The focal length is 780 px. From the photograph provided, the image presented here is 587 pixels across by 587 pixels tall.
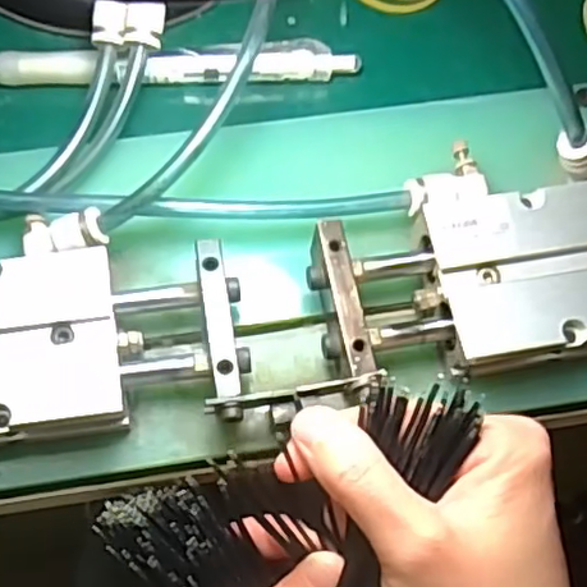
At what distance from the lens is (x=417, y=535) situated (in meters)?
0.20

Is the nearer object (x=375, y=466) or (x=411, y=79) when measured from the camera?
(x=375, y=466)

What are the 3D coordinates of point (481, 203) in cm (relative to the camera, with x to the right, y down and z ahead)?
(6.1, -2.8, 26.4)

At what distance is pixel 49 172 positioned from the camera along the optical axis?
26.6 cm

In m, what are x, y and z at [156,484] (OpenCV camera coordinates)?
(-0.045, 0.062, 0.246)

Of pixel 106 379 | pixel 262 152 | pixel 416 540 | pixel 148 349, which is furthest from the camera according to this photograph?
pixel 262 152

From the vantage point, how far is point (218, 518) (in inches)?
9.47

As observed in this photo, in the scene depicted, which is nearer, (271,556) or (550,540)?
(550,540)

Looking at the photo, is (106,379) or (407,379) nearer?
(106,379)

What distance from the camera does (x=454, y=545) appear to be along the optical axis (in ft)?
0.67

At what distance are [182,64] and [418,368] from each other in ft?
0.47

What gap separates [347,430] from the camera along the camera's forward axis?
0.22 meters

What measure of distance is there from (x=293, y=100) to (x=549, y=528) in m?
0.18

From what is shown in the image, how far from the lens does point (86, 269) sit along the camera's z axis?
0.24m

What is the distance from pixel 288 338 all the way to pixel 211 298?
3.2cm

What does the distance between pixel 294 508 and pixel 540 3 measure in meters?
0.23

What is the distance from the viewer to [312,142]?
29.9 cm

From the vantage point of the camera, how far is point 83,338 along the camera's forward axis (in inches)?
9.19

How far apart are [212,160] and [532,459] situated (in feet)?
0.49

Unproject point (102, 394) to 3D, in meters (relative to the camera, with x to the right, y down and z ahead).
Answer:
(-0.056, 0.030, 0.224)

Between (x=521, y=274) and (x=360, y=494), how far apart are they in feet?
0.31

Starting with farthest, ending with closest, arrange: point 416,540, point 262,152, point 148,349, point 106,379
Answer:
1. point 262,152
2. point 148,349
3. point 106,379
4. point 416,540

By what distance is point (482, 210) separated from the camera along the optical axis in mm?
263
